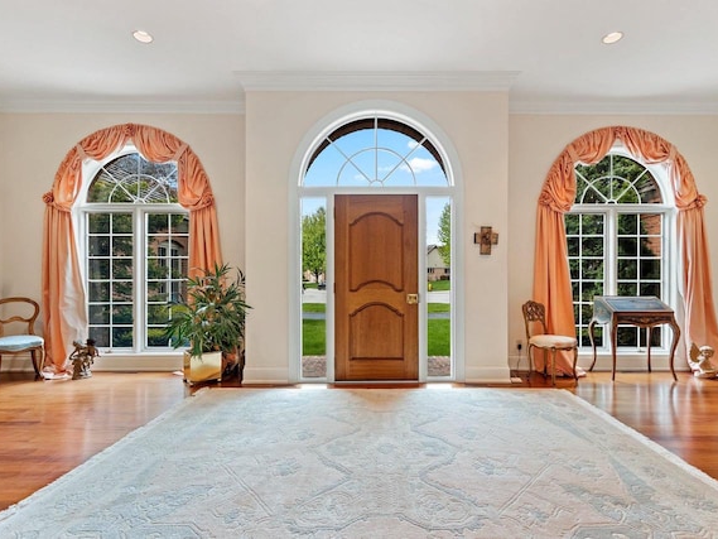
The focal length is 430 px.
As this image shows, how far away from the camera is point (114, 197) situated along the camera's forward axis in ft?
18.7

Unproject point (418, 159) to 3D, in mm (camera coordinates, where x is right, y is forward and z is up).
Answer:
(673, 4858, 1236)

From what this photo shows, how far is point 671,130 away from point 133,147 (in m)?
6.71

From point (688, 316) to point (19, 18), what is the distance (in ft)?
24.2

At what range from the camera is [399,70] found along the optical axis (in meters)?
4.52

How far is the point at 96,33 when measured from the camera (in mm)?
3888

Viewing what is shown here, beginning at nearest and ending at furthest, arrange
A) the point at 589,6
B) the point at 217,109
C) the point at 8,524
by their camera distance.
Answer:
the point at 8,524
the point at 589,6
the point at 217,109

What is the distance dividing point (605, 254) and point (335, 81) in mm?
3941

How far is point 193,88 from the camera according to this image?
5040 mm

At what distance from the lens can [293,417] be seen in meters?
3.63

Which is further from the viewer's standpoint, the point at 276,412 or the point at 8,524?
the point at 276,412

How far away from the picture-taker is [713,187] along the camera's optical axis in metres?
5.16

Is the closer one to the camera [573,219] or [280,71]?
[280,71]

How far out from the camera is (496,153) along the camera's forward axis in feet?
15.4

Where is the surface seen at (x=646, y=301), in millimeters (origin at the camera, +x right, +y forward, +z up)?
(3343, 4891, -367)

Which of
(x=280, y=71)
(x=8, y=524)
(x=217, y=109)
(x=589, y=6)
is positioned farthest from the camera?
(x=217, y=109)

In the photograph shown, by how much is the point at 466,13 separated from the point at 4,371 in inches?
250

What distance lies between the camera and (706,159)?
516cm

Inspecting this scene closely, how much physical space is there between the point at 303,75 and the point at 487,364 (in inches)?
146

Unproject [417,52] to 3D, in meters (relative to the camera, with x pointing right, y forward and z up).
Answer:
(0.56, 4.13, 2.08)

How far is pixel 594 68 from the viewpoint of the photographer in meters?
4.37

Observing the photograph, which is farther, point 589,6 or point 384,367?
point 384,367

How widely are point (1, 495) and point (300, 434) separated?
5.63ft
